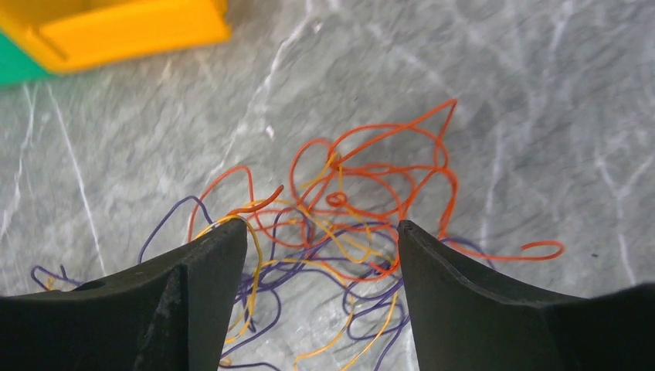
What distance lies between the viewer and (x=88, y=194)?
0.249 metres

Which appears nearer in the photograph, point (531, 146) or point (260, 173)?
point (531, 146)

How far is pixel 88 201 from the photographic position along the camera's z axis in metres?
0.250

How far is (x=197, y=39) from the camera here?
0.623 feet

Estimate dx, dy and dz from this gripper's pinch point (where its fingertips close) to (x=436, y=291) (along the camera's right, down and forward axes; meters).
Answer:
(0.034, 0.011, -0.057)

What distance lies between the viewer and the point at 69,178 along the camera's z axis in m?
0.250

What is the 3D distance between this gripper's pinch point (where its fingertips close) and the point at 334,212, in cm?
7.1

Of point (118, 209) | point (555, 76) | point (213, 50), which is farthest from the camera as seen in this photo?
point (118, 209)

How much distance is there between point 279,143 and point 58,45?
13.9 centimetres

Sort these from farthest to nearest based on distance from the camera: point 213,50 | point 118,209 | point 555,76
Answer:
point 118,209, point 213,50, point 555,76

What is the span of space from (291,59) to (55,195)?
0.210 meters

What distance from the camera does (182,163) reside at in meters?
0.234

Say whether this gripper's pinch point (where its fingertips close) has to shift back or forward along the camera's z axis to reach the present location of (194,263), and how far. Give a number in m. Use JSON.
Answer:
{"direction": "back", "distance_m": 0.056}

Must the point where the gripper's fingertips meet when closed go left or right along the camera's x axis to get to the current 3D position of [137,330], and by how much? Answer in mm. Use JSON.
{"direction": "left", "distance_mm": 34}

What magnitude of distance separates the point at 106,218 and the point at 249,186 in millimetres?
118

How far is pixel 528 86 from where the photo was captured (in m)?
0.193

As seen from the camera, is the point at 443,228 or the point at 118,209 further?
the point at 118,209

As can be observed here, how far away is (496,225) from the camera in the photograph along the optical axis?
204 millimetres

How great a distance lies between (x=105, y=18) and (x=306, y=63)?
112 mm

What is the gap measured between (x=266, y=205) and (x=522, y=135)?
16.6 cm

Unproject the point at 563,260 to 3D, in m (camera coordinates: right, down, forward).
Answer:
(0.139, 0.046, 0.200)

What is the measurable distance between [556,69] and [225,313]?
0.696ft

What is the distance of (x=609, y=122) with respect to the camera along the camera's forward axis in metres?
0.188

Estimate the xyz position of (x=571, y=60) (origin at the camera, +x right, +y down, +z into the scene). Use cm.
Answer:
(13.5, -7.0, 18.8)

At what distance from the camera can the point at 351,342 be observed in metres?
0.229

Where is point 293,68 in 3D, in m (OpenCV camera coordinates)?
(-0.025, -0.074, 0.213)

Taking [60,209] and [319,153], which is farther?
[60,209]
